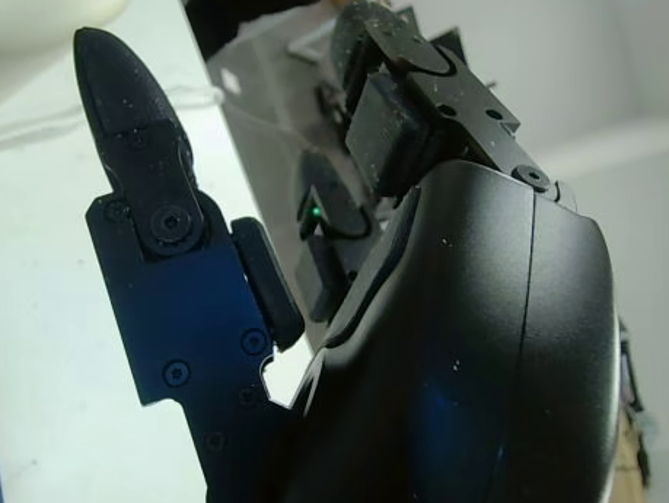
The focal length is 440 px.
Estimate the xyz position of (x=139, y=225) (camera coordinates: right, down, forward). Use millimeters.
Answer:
(-36, -5, 78)

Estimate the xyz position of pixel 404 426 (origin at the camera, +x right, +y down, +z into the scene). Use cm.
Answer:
(1.0, 2.4, 6.1)

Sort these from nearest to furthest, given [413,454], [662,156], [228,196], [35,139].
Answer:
[413,454], [35,139], [228,196], [662,156]

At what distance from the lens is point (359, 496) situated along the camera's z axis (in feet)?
0.20

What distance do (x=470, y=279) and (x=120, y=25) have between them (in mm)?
444

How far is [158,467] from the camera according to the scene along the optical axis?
0.986ft

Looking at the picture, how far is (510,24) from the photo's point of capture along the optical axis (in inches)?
109.84

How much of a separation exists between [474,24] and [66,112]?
299.2 centimetres

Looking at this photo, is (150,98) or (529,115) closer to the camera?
(150,98)

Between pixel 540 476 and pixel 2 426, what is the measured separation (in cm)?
26.3

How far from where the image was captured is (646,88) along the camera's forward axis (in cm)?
288.1

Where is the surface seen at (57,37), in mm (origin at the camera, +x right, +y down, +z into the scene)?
(-87, -67, 132)

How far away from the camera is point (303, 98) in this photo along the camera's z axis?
3.00 m

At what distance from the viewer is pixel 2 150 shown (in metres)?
0.26

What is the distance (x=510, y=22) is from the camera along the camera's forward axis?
9.154 feet

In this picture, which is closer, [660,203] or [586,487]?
[586,487]

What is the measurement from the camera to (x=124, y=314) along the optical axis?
7.5 cm

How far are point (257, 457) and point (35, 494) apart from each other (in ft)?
0.76

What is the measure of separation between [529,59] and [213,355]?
320.0 cm

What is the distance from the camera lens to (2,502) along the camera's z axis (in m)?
0.19

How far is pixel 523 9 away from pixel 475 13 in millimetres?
290

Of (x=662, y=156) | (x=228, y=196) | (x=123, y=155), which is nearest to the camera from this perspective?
(x=123, y=155)

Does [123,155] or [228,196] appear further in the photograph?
[228,196]
